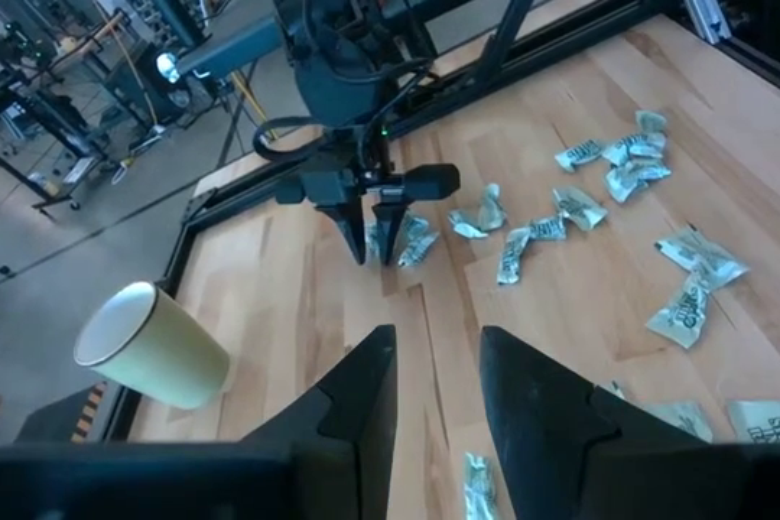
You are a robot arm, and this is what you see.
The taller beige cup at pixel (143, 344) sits 15.5 inches from the gripper's fingertips.
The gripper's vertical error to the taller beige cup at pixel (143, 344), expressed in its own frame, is 6.1 inches down.
